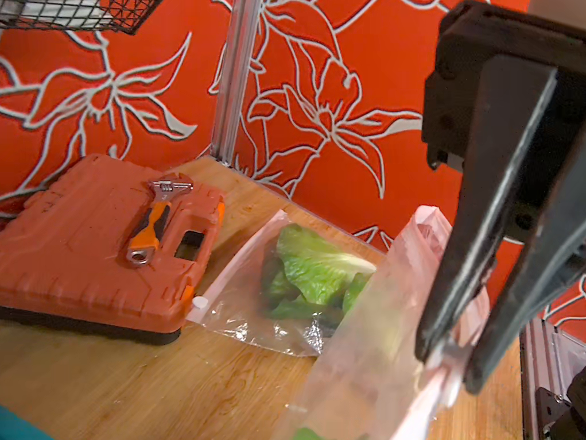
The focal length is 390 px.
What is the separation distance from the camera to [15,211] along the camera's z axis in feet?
1.953

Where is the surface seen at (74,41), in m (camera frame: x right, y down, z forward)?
(-0.251, -0.199, 0.569)

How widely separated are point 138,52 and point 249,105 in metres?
0.250

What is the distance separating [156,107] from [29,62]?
0.204 m

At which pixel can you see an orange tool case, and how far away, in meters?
(85,258), 0.480 meters

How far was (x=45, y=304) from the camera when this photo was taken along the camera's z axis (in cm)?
43.9

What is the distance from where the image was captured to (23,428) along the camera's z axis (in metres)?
0.280

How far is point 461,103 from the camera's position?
13.3cm

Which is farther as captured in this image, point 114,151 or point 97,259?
point 114,151

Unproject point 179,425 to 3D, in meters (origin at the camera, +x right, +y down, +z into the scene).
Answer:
(-0.107, 0.191, 0.404)

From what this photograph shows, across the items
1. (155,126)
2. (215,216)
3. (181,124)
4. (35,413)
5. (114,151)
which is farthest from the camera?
(181,124)

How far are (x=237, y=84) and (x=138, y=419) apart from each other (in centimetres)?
61.8

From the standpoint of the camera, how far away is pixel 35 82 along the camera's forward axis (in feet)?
1.818

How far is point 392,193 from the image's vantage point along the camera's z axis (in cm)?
77.4

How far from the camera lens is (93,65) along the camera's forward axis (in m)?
0.604

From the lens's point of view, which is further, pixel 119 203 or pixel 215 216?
pixel 215 216

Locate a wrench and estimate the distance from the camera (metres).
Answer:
[156,218], 0.543 metres

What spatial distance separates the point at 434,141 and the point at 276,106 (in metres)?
0.712

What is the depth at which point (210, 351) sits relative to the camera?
1.586 ft
